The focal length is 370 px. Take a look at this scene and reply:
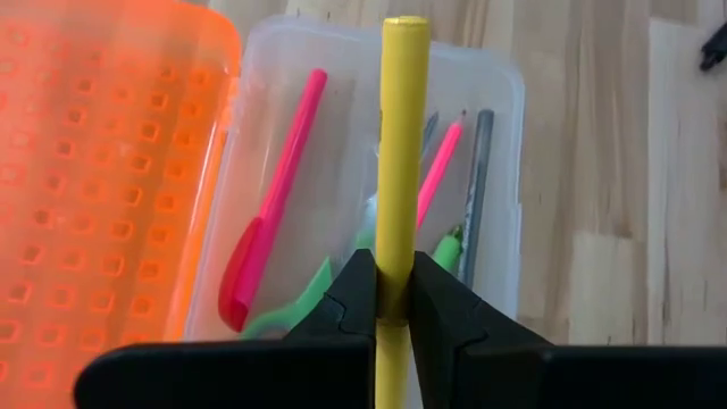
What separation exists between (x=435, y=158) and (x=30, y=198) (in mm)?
195

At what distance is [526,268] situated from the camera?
19.6 centimetres

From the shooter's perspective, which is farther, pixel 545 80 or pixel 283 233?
pixel 545 80

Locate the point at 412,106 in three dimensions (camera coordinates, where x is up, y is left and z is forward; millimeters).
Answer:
(20, -9, 74)

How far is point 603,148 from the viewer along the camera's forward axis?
212 mm

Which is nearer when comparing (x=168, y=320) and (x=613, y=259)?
(x=168, y=320)

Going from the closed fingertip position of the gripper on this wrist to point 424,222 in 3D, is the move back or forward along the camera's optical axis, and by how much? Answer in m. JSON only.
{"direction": "forward", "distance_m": 0.082}

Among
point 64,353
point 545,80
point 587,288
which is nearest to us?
point 64,353

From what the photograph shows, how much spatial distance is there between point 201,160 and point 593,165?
0.707 ft

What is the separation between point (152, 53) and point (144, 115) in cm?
3.2

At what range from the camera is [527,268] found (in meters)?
0.20

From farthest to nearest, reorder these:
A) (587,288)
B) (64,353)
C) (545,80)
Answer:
(545,80), (587,288), (64,353)

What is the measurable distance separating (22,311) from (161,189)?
78 mm

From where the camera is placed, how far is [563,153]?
20.9 centimetres

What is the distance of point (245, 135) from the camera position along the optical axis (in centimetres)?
17.7

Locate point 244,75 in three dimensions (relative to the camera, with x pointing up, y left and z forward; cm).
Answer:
(6.0, 5.5, 16.8)

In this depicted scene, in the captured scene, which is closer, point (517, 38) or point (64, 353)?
point (64, 353)

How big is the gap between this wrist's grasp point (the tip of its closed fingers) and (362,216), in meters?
0.08

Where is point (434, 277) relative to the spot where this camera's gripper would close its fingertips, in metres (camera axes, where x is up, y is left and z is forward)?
(0.003, -0.006, -0.024)

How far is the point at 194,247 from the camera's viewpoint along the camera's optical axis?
0.18 meters

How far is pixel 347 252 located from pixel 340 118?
0.07m

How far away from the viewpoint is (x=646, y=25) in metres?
0.23

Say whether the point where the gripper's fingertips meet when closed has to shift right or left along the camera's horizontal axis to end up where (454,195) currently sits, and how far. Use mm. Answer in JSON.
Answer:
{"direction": "right", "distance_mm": 37}

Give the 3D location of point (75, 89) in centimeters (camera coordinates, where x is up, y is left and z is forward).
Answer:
(5.8, 14.2, 17.8)

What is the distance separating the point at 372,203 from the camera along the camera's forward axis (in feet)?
0.62

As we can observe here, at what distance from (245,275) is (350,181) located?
2.74 inches

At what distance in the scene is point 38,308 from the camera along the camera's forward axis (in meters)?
0.16
